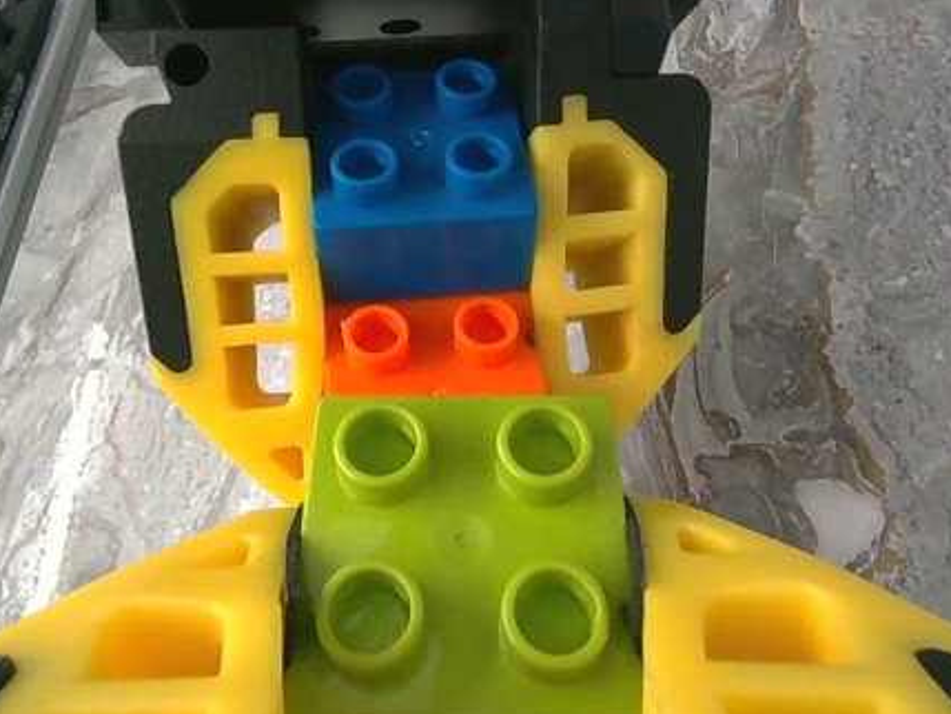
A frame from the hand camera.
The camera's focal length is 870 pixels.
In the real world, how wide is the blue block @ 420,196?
3.0 cm
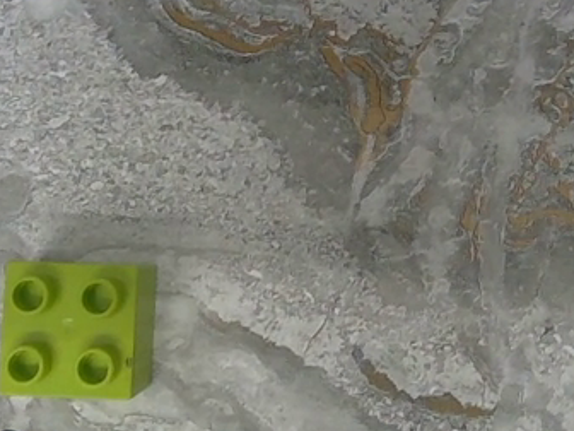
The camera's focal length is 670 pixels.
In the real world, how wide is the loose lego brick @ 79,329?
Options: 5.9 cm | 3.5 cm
3.5 cm
